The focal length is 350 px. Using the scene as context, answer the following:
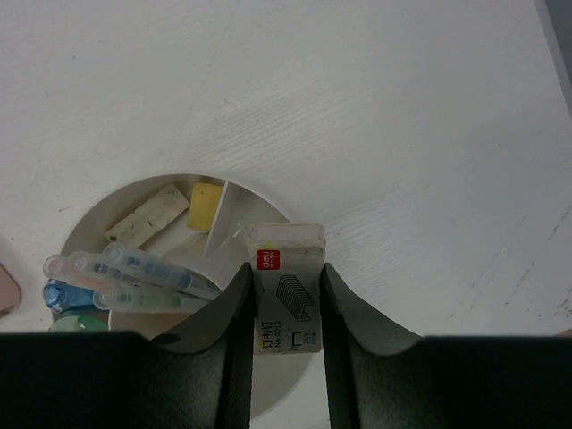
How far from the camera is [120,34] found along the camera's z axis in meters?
0.26

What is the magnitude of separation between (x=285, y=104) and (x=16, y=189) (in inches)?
8.62

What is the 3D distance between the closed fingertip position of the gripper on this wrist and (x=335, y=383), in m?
0.07

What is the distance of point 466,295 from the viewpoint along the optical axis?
29.2 centimetres

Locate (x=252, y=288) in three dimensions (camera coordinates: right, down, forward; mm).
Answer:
(-14, 23, 121)

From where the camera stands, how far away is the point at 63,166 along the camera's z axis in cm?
26.9

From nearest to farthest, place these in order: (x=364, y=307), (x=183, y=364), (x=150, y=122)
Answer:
(x=183, y=364), (x=364, y=307), (x=150, y=122)

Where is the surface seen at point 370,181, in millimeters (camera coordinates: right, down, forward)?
(61, -30, 279)

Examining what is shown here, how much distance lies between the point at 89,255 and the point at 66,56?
0.735ft

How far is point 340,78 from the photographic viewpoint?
0.882 feet

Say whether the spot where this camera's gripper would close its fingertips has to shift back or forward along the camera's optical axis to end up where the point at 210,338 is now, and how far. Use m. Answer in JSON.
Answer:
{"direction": "back", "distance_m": 0.076}

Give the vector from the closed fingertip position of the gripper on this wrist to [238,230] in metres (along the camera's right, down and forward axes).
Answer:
(-0.035, -0.011, 0.087)

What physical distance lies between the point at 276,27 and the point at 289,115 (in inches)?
2.60

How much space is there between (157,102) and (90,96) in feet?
0.17

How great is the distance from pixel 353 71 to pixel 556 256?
22.8 cm

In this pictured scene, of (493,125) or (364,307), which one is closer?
(364,307)

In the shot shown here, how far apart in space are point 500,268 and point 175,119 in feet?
0.95

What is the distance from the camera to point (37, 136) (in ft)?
0.87

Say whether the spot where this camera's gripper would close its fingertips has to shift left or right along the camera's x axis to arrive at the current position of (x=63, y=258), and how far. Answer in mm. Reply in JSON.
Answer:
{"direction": "left", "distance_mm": 74}

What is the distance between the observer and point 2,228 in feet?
0.90

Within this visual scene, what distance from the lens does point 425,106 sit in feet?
0.90

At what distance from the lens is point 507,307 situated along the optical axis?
295mm

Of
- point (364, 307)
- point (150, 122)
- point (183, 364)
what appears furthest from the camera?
point (150, 122)

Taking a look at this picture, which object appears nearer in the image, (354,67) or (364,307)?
(364,307)

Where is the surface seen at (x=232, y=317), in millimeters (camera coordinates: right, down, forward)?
(-15, 24, 88)

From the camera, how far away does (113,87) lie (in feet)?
0.86

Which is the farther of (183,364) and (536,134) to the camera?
(536,134)
